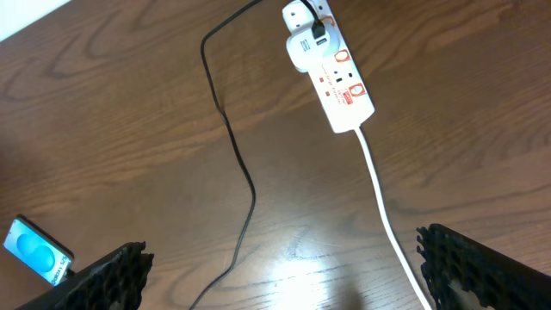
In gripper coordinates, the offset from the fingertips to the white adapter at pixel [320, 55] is 6.2 cm to the right, 3.6 cm up and 32.2 cm forward.
